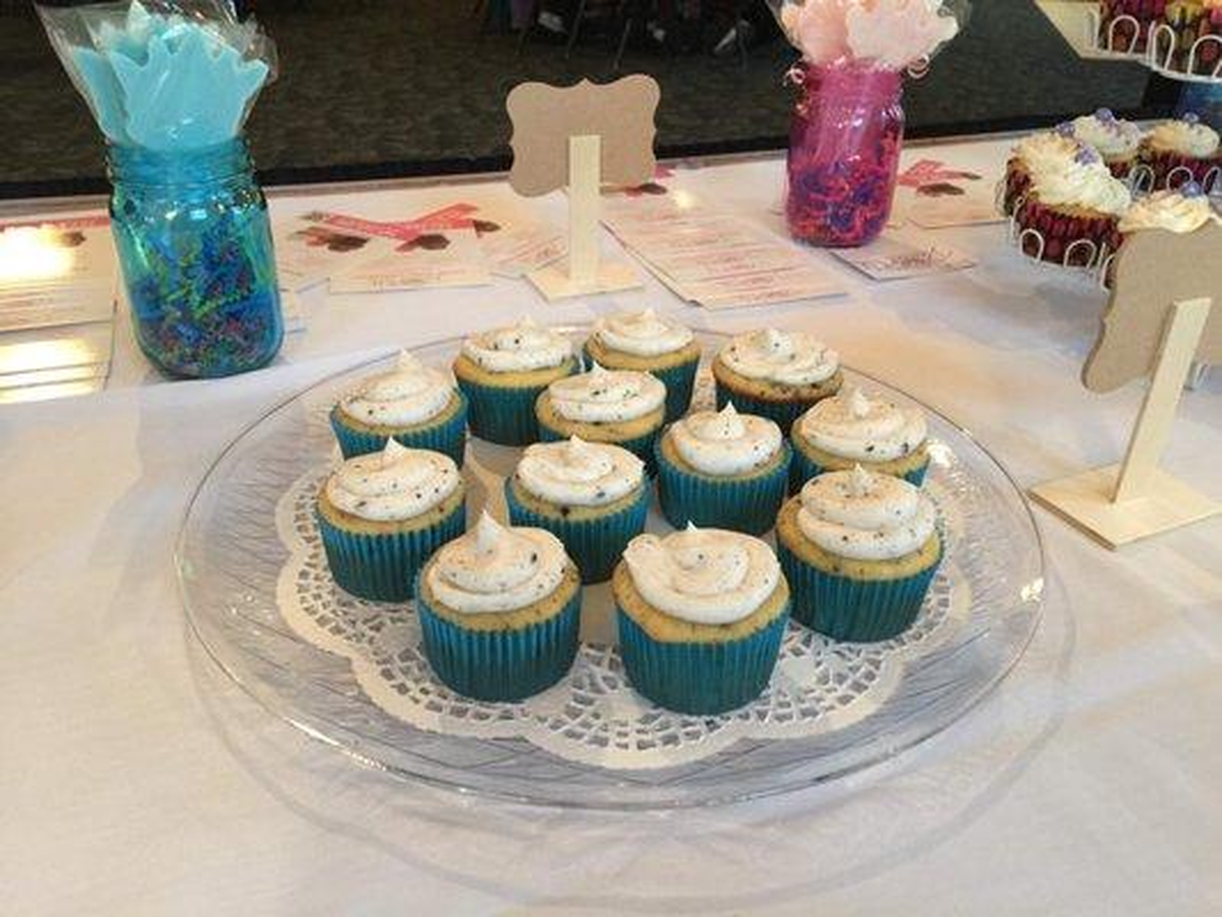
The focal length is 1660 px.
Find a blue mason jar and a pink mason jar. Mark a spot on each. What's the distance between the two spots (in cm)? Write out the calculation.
Blue mason jar: at (196, 257), depth ≈ 83.8 cm
Pink mason jar: at (844, 154), depth ≈ 105.5 cm
Difference across the image ≈ 37.0 cm
Depth difference = 105.5 − 83.8 = 21.7 cm
Total distance = √(difference across the image² + depth difference²) = √(37.0² + 21.7²) = 42.9 cm
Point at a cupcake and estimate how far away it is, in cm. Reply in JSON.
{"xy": [700, 617], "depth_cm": 65.3}
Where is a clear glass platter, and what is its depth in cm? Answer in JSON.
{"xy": [521, 766], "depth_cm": 62.4}
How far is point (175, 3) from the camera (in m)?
0.866
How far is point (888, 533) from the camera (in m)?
0.690
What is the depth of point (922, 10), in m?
0.986
